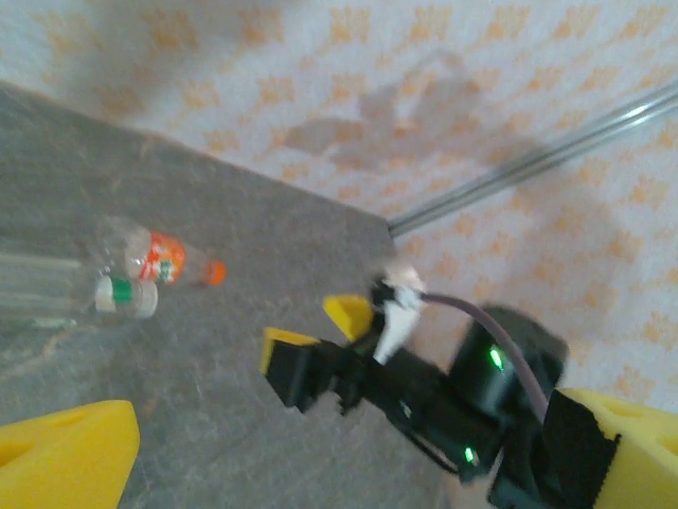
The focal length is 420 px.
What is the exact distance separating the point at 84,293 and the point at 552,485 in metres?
0.415

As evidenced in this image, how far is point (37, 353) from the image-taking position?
0.381m

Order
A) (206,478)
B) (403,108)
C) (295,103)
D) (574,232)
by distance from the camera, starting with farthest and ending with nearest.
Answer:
(574,232) > (403,108) > (295,103) > (206,478)

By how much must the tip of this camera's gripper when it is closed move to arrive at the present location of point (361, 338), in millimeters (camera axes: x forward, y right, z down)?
(254, 22, 35)

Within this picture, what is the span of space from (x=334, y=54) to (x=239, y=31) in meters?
0.112

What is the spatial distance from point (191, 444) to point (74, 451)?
432 mm

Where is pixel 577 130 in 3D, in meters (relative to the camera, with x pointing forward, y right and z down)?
(0.726, 0.429, -0.219)

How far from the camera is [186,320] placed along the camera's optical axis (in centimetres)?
50.3

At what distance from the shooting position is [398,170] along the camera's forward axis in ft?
2.504

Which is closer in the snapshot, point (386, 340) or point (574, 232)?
point (386, 340)

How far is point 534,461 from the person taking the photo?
0.902 feet

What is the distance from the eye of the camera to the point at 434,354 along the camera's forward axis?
87.6 cm

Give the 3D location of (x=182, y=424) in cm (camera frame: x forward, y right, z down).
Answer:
(45.6, -16.7, 18.6)

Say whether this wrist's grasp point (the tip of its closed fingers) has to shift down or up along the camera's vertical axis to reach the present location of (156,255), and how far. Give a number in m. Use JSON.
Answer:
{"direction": "up", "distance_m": 0.035}

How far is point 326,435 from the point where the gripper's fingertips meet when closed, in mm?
558

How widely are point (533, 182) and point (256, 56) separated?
1.884 ft

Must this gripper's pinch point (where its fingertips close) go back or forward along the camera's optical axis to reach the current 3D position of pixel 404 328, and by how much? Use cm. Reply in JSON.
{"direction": "forward", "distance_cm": 24.1}

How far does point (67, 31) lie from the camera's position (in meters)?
0.405

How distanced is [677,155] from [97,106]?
837 millimetres

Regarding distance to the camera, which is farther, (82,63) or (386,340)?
(82,63)

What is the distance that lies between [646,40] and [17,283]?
0.776 m

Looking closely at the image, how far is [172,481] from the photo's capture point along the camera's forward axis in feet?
1.403

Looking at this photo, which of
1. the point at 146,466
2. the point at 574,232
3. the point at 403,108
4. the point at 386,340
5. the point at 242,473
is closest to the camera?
the point at 386,340

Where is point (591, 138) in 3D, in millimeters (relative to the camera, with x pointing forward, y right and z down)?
(720, 449, -204)

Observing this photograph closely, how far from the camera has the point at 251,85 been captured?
0.512 meters

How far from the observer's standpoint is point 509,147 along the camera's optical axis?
2.456 ft
